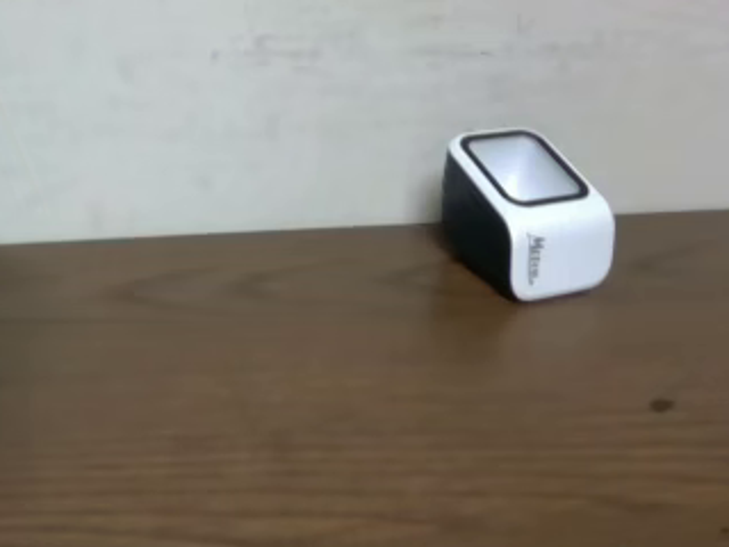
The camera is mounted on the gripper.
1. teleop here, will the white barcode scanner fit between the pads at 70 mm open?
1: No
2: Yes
1
